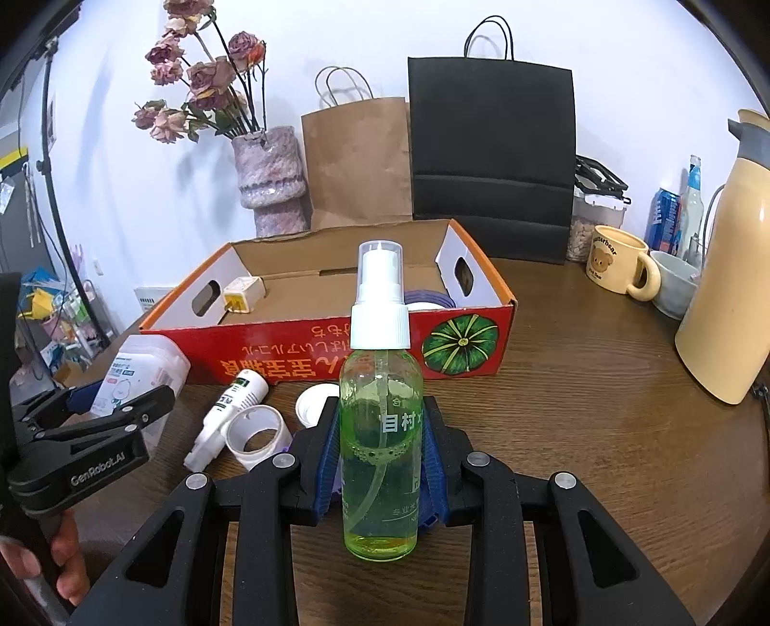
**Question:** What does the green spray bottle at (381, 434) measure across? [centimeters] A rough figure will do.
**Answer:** 3 centimeters.

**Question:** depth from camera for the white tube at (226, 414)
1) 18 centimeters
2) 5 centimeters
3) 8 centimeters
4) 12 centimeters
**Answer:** 1

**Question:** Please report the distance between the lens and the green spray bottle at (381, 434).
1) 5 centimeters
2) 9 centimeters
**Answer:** 2

